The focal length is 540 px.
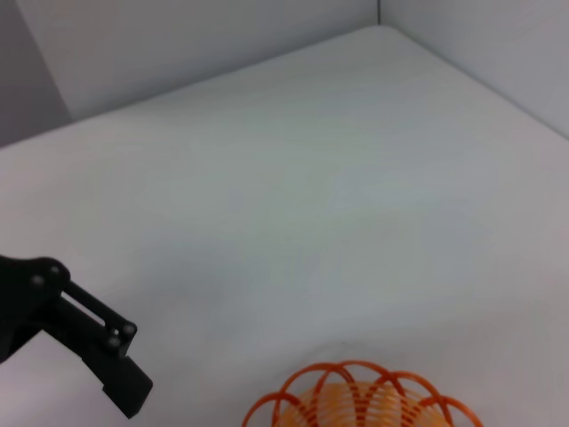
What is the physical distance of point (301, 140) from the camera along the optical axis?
1.640ft

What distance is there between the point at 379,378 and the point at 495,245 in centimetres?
13.2

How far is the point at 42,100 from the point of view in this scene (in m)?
0.563

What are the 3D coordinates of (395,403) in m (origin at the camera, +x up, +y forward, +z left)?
(-0.103, 0.296, -0.057)

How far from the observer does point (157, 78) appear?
0.592 meters

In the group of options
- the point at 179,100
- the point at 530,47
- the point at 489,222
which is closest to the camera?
the point at 489,222

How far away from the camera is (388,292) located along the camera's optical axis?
357mm

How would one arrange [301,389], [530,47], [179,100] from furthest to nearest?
[179,100] > [530,47] > [301,389]

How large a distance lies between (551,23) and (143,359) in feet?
1.297

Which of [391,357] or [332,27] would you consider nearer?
[391,357]

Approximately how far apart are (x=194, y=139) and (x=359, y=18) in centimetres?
27.2

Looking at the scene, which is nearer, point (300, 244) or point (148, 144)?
point (300, 244)

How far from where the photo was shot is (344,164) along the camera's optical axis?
1.526 ft

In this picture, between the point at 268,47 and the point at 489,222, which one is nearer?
the point at 489,222

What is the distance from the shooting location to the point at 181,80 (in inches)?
23.88

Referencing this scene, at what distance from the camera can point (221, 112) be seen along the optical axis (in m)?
0.556

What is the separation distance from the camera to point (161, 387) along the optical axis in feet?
1.084

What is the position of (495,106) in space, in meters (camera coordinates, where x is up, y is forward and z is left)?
(0.099, 0.495, -0.187)

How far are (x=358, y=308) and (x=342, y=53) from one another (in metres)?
0.358

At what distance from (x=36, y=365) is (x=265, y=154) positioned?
251 millimetres

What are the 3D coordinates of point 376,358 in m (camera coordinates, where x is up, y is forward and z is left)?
(-0.086, 0.323, -0.051)

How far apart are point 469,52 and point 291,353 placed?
363 millimetres

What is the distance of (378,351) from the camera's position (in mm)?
326
